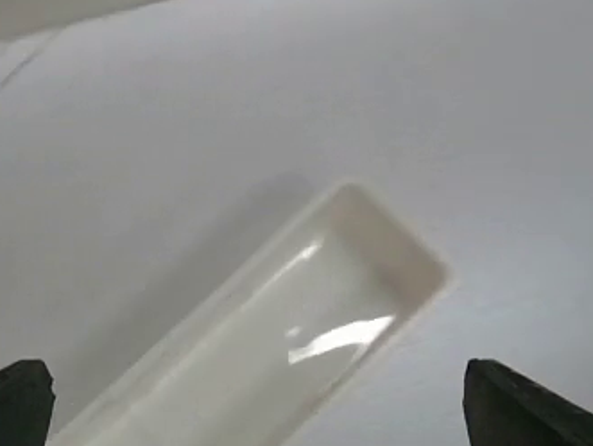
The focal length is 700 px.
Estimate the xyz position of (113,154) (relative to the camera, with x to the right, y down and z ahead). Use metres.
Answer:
(-0.130, -0.048, 0.504)

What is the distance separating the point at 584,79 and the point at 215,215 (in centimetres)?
30.7

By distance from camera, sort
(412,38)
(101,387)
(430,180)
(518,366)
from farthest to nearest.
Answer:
1. (412,38)
2. (430,180)
3. (518,366)
4. (101,387)

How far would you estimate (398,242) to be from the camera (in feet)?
1.641

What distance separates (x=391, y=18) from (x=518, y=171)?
0.155m

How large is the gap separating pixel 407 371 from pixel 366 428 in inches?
1.90

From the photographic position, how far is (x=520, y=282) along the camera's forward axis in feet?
1.631

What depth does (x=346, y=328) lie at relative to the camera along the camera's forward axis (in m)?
0.474

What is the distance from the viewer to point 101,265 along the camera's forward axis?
47.4 cm

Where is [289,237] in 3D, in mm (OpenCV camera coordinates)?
(-5, 11, 492)

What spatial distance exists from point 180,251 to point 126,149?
0.285 feet

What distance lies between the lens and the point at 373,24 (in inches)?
22.17

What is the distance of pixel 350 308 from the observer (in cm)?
47.9

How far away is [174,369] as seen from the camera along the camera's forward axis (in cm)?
45.2

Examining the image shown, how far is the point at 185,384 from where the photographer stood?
0.449m

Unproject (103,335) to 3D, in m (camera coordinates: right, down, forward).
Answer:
(-0.128, 0.075, 0.456)

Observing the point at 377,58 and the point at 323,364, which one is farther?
the point at 377,58

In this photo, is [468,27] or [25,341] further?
[468,27]

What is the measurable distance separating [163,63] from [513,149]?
268 mm

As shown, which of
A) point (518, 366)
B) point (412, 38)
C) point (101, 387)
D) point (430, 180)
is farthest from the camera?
point (412, 38)

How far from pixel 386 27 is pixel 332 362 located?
26.7 cm

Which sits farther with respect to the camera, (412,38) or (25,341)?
(412,38)

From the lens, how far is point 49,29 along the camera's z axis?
514 millimetres
